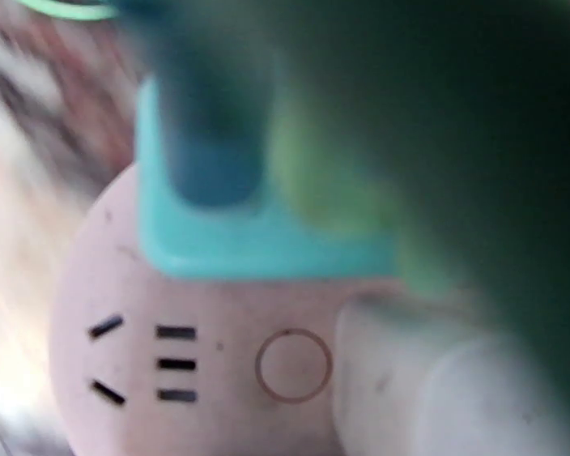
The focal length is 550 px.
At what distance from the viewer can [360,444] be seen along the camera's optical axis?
0.227ft

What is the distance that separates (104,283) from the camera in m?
0.098

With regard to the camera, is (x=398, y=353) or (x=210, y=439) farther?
(x=210, y=439)

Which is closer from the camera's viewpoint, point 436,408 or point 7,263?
point 436,408

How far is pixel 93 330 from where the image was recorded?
98 mm

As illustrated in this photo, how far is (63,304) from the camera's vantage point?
100mm

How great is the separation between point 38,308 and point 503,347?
4.57 inches

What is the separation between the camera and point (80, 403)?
97 mm

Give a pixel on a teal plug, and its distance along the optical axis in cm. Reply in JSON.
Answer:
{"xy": [244, 240], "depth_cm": 8.6}

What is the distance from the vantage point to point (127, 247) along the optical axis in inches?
3.86

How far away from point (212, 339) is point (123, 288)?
0.020 m

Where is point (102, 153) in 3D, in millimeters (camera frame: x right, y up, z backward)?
(-45, 19, -129)

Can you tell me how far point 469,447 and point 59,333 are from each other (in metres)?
0.081

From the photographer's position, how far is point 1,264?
4.99 inches

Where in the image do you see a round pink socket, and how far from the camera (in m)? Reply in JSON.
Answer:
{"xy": [146, 345], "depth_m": 0.095}

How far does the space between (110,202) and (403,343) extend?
0.212 feet

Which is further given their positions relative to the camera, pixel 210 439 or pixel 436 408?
pixel 210 439

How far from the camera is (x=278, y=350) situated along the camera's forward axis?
92 mm

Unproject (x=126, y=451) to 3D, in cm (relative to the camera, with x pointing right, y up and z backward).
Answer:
(-3.1, -4.3, -9.5)
